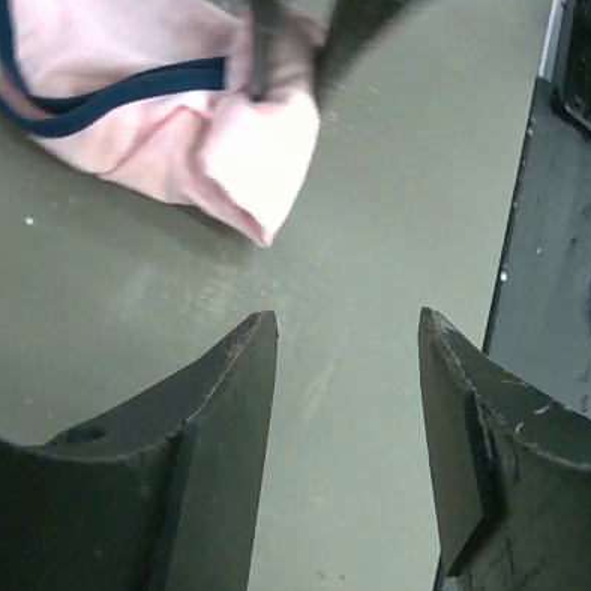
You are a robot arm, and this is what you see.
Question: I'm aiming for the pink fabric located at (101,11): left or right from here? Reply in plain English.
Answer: The pink fabric? left.

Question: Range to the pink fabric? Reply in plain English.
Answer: 8.6 inches, roughly.

